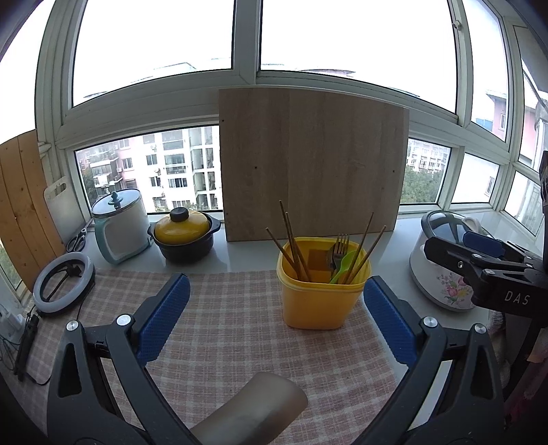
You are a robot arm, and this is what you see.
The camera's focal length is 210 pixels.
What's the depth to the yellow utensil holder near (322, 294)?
28.0 cm
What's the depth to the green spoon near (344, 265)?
35.2 cm
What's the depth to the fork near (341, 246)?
36.2 cm
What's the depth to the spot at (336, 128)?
50.2 cm
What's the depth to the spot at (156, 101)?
43.7 cm
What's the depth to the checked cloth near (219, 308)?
38.5 cm
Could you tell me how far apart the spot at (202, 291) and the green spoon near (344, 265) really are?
29.9 cm
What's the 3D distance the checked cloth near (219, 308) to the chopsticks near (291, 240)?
20.4 cm
